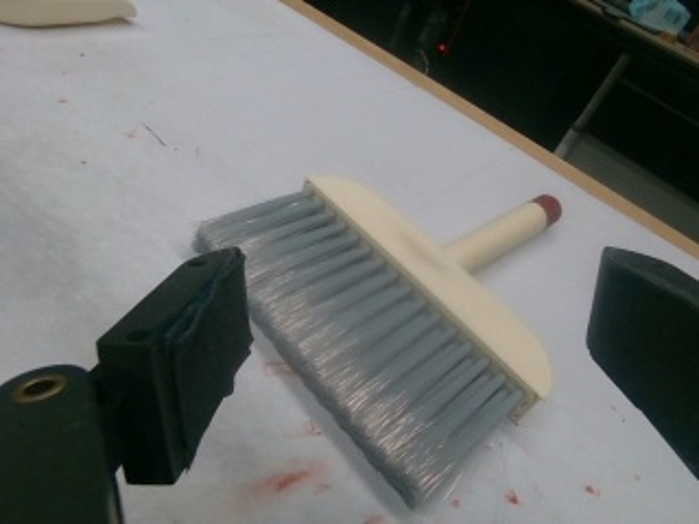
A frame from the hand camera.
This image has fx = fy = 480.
How far from the camera would you say point <392, 243> is? 23cm from the camera.
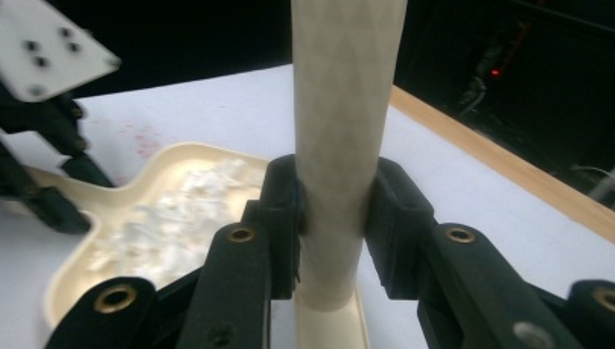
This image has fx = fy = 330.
How far from the camera would you say point <216, 223> is? 24cm from the camera.
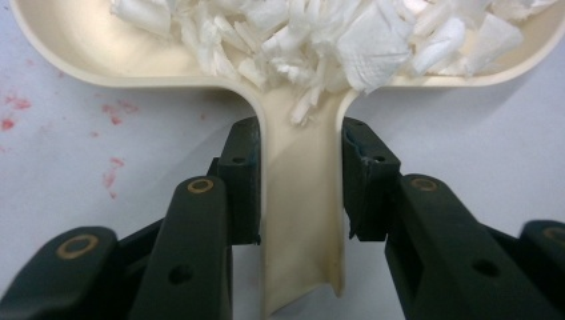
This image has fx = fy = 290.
How far from the camera would you say point <349, 167> is? 8cm from the camera.
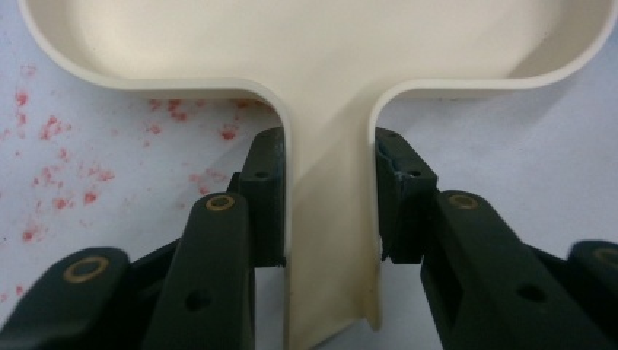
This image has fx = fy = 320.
How far from the camera would you say point <306, 282> is? 9cm from the camera.
